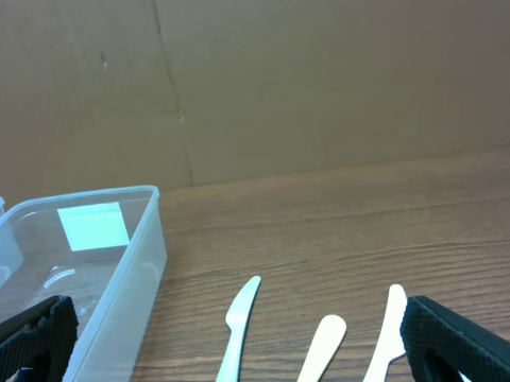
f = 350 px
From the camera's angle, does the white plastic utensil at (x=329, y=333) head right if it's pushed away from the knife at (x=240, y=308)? Yes
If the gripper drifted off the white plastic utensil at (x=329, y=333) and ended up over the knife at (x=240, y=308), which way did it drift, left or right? Left
